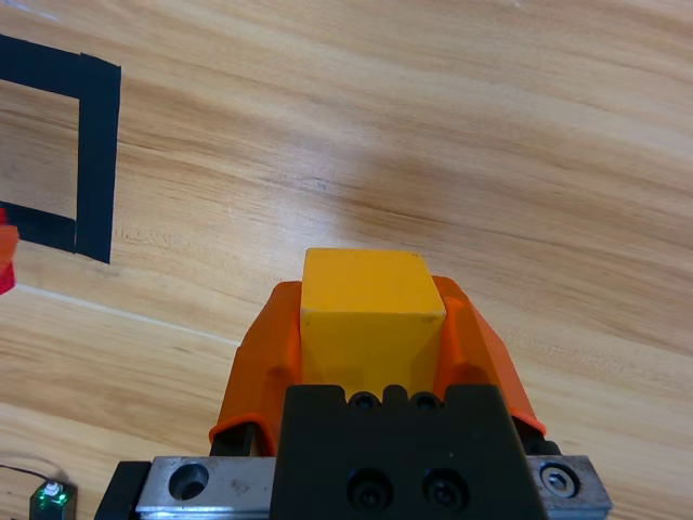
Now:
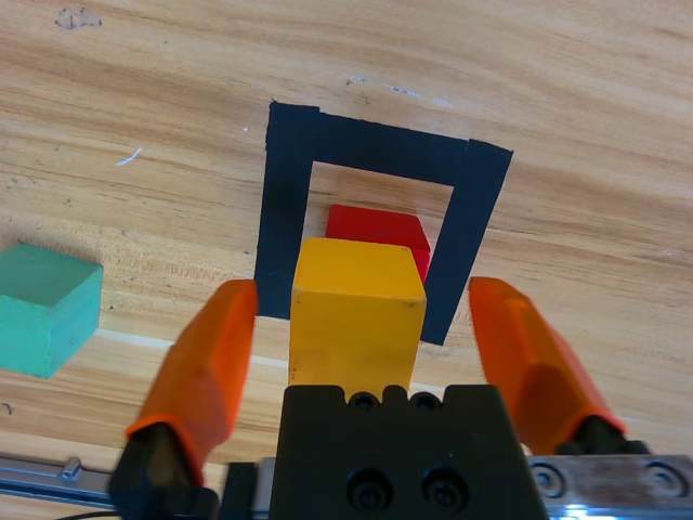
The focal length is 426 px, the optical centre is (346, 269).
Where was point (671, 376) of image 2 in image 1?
hidden
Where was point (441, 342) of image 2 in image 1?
[107, 260]
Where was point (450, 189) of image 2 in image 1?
[76, 101]
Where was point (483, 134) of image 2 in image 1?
[91, 49]
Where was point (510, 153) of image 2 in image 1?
[118, 68]
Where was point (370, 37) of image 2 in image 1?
out of view
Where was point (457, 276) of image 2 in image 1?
[103, 189]
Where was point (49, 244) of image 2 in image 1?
out of view
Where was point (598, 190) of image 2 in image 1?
[204, 108]
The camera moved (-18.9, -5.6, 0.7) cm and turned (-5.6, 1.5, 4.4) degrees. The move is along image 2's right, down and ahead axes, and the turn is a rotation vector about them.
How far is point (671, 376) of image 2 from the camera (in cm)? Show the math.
In image 1: hidden, so can't triangulate
Depth by eye: about 22.8 cm
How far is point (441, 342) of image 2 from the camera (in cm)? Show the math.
In image 1: (107, 260)
Lens distortion: small
With the camera's turn undone = (107, 260) rotated by (5.6, -1.5, -4.4) degrees = (89, 237)
Disparity in x = 89 - 441 = -352 px
Pixels from centre = 89 - 346 = -257 px
Depth = (focal length * move right - pixels from centre * move ahead) / disparity = (426 * (-18.9) - (-257) * 0.7) / (-352) = (-8051.4 - (-179.9)) / (-352) = -7871.5 / (-352) = 22.4 cm
